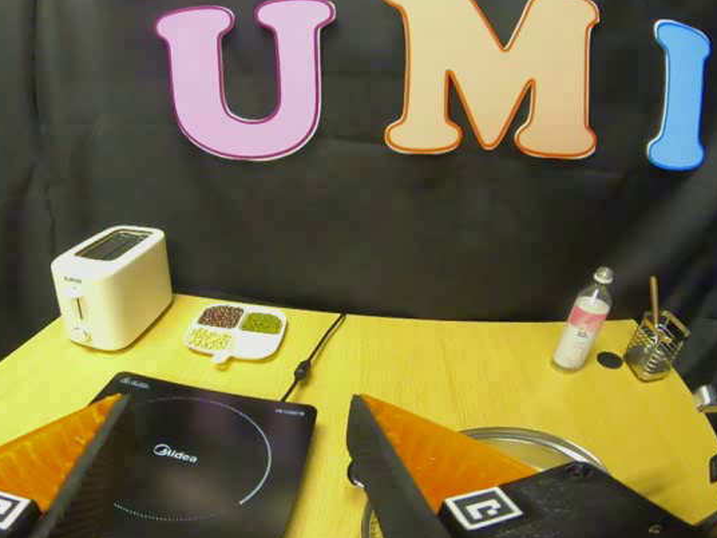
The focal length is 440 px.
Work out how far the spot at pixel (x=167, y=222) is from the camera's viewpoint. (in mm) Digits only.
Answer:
686
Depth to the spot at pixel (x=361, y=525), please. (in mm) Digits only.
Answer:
352
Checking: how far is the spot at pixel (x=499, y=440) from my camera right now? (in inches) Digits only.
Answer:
16.2
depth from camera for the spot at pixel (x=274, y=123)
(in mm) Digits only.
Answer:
599
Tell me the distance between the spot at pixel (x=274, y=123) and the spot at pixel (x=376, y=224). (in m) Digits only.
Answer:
0.236
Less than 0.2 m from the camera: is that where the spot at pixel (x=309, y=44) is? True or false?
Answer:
false
